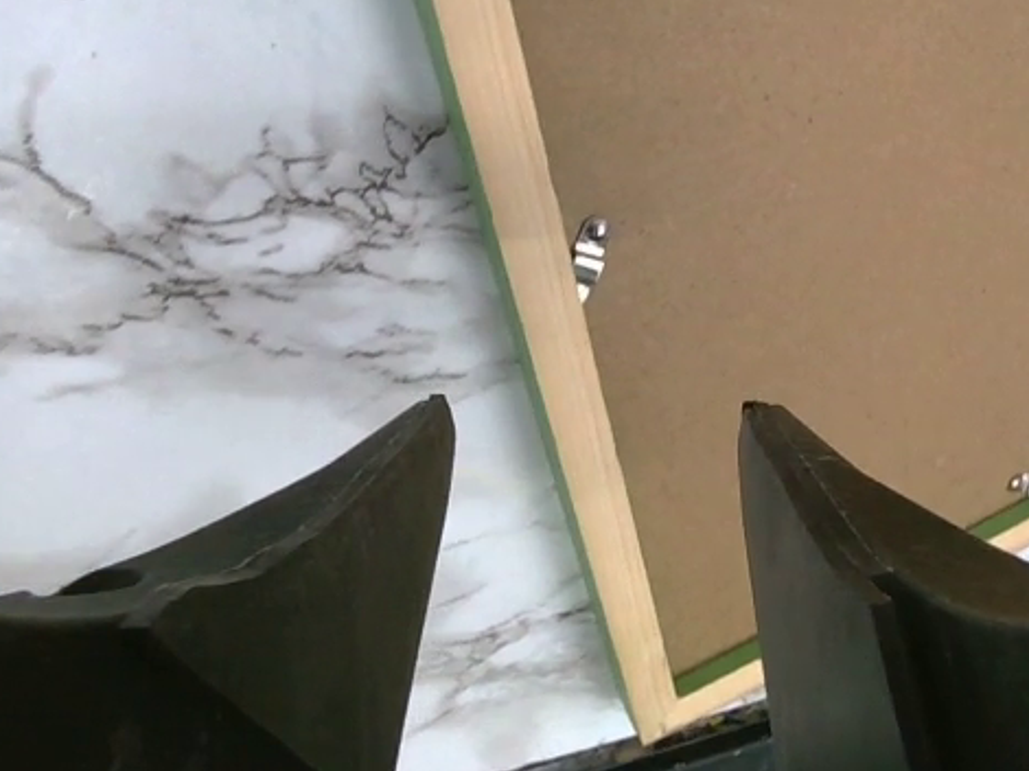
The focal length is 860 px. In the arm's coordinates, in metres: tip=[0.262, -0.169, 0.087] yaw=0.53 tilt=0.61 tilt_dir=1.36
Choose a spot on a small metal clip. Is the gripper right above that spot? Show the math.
Small metal clip: pixel (592, 242)
Where the gripper would land: (492, 286)
Gap right in the picture ≈ 0.026 m
Gap up in the picture ≈ 0.005 m
Picture right, in the arm's axes = (cos(yaw), sin(yaw)) = (cos(0.53), sin(0.53)) = (0.863, 0.506)
Picture up, in the arm's axes = (-sin(yaw), cos(yaw)) = (-0.506, 0.863)
Move = gap right × picture right + gap up × picture up = 0.026 × (0.863, 0.506) + 0.005 × (-0.506, 0.863) = (0.020, 0.017) m
Goal = tip + move = (0.262, -0.169) + (0.020, 0.017) = (0.282, -0.152) m
Distance to move = √(0.020² + 0.017²) = 0.026 m
Lined up (within 0.02 m)? 0.026 ≥ 0.02, so no
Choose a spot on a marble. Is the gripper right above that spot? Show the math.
Marble: pixel (211, 261)
Where the gripper would land: (492, 286)
Gap right in the picture ≈ -0.060 m
Gap up in the picture ≈ 0.014 m
Picture right, in the arm's axes = (cos(yaw), sin(yaw)) = (cos(0.53), sin(0.53)) = (0.863, 0.506)
Picture up, in the arm's axes = (-sin(yaw), cos(yaw)) = (-0.506, 0.863)
Move = gap right × picture right + gap up × picture up = -0.060 × (0.863, 0.506) + 0.014 × (-0.506, 0.863) = (-0.059, -0.018) m
Goal = tip + move = (0.262, -0.169) + (-0.059, -0.018) = (0.203, -0.187) m
Distance to move = √((-0.059)² + (-0.018)²) = 0.062 m
Lined up (within 0.02 m)? 0.062 ≥ 0.02, so no
